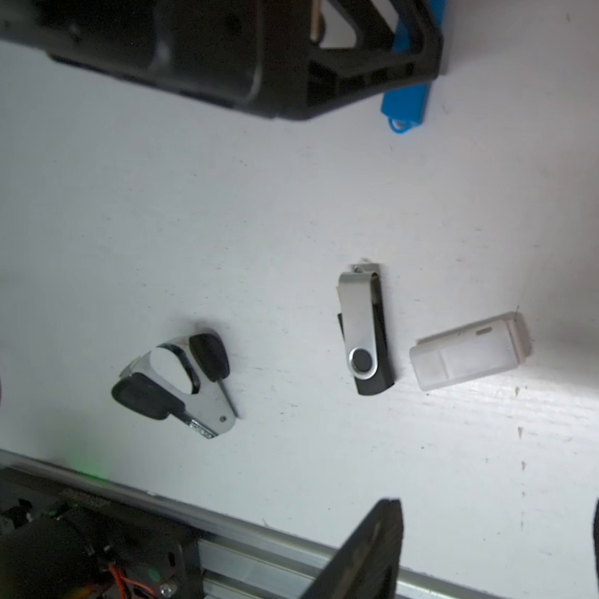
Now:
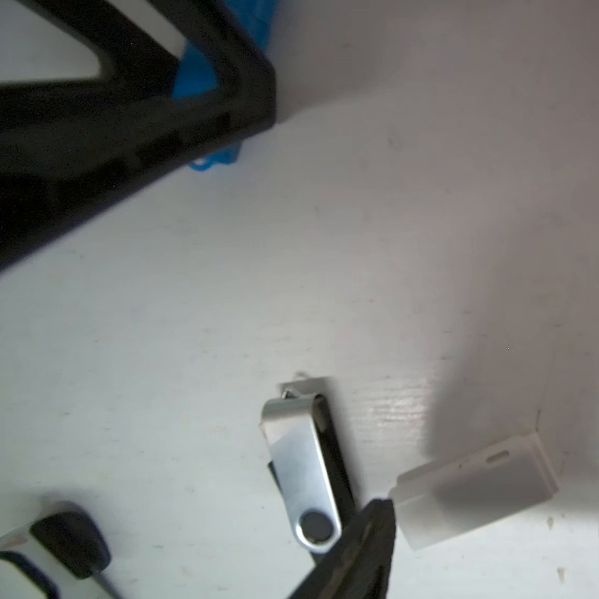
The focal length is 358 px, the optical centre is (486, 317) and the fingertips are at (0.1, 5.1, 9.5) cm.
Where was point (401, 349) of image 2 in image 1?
[431, 251]
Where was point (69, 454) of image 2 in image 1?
[216, 296]
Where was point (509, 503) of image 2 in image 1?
[488, 365]
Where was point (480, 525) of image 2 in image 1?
[468, 379]
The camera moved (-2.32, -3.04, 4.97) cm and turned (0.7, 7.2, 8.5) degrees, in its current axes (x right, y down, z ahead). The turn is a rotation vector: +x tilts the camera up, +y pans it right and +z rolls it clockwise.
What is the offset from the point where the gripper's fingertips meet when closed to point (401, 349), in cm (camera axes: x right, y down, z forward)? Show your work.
Same point in image 1: (431, 251)
Lens distortion: small, but non-square pixels can throw off triangulation
Estimated depth ≈ 11.2 cm
Right of the camera = (x − centre x) × depth ÷ focal length = (401 − 486) × 11.2 ÷ 358 = -2.7 cm
Down from the camera = (y − centre y) × depth ÷ focal length = (349 − 317) × 11.2 ÷ 358 = 1.0 cm
Offset = (right, down, depth) − fingertips = (-2.7, 1.0, 11.2) − (0.1, 5.1, 9.5) = (-2.8, -4.1, 1.7) cm
Between the fingers? no
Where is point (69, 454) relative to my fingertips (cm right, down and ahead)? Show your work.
Same point in image 1: (216, 296)
Lens distortion: small, but non-square pixels can throw off triangulation
Estimated depth ≈ 12.7 cm
Right of the camera ≈ -14.8 cm
Down from the camera ≈ 4.5 cm
Offset = (right, down, depth) − fingertips = (-14.8, 4.5, 12.7) − (0.1, 5.1, 9.5) = (-14.9, -0.6, 3.2) cm
Between the fingers? no
